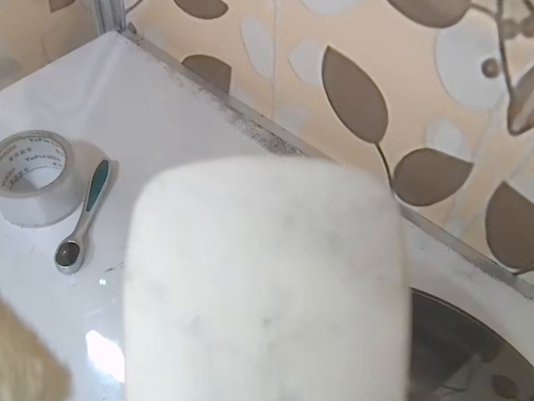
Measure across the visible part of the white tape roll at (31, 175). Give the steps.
True size ≈ 11.3 cm
Opposite edges: (13, 135), (56, 222)
Size in pixels = √((56 − 13)² + (222 − 135)²) = 97 px
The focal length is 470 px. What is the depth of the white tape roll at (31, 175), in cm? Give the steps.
Distance = focal length × true size / size in pixels = 470 × 11.3 / 97 = 54.8 cm
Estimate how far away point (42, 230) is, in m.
0.52
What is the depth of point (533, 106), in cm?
42.3
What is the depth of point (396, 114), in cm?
51.0
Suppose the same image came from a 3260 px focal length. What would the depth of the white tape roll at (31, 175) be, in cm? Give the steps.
Distance = focal length × true size / size in pixels = 3260 × 11.3 / 97 = 379.8 cm
